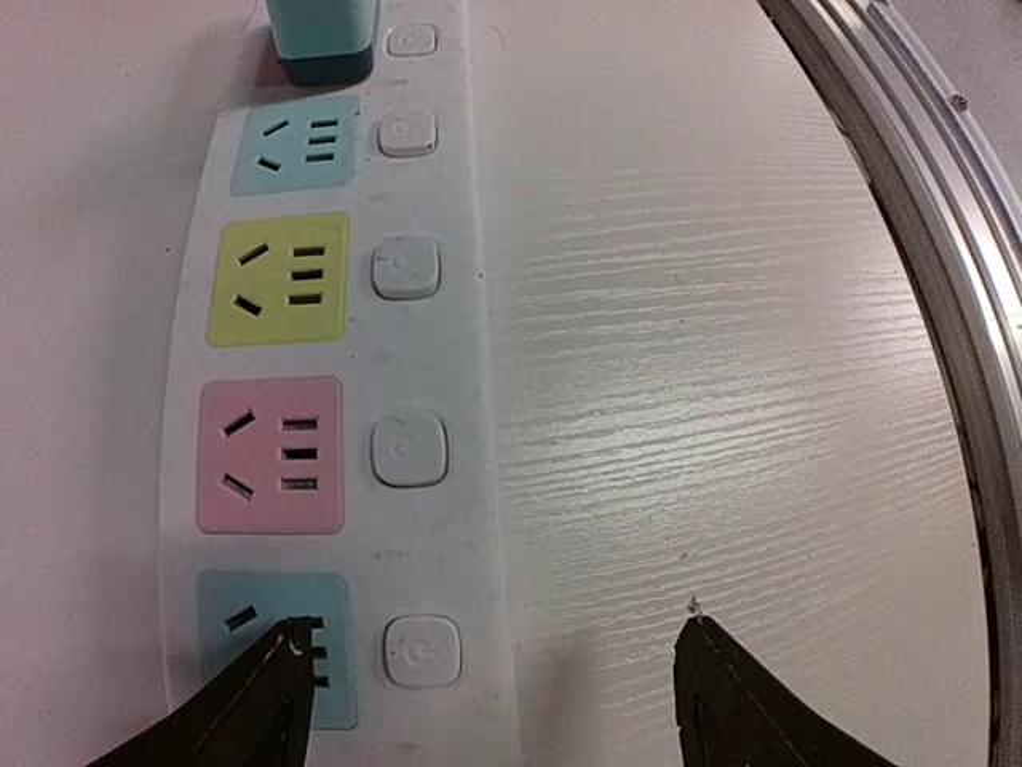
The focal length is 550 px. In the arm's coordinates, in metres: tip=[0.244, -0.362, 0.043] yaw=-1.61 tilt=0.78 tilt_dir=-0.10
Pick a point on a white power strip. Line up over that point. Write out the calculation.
White power strip: at (328, 472)
Spot straight below the gripper: (491, 648)
Offset right in the picture ≈ -0.035 m
Offset up in the picture ≈ 0.036 m
Picture right, in the arm's axes = (cos(yaw), sin(yaw)) = (cos(-1.61), sin(-1.61)) = (-0.039, -0.999)
Picture up, in the arm's axes = (-sin(yaw), cos(yaw)) = (0.999, -0.039)
Move = offset right * picture right + offset up * picture up = -0.035 * (-0.039, -0.999) + 0.036 * (0.999, -0.039) = (0.037, 0.034) m
Target = tip + move = (0.244, -0.362) + (0.037, 0.034) = (0.281, -0.328) m
Length of the move = sqrt(0.037^2 + 0.034^2) = 0.050 m
Already lined up (within 0.02 m)? 0.050 >= 0.02, so no
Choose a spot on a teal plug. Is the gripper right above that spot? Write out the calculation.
Teal plug: at (324, 39)
Spot straight below the gripper: (491, 648)
Offset right in the picture ≈ -0.052 m
Offset up in the picture ≈ 0.160 m
Picture right, in the arm's axes = (cos(yaw), sin(yaw)) = (cos(-1.61), sin(-1.61)) = (-0.039, -0.999)
Picture up, in the arm's axes = (-sin(yaw), cos(yaw)) = (0.999, -0.039)
Move = offset right * picture right + offset up * picture up = -0.052 * (-0.039, -0.999) + 0.160 * (0.999, -0.039) = (0.162, 0.046) m
Target = tip + move = (0.244, -0.362) + (0.162, 0.046) = (0.406, -0.316) m
Length of the move = sqrt(0.162^2 + 0.046^2) = 0.168 m
Lined up (within 0.02 m)? 0.168 >= 0.02, so no
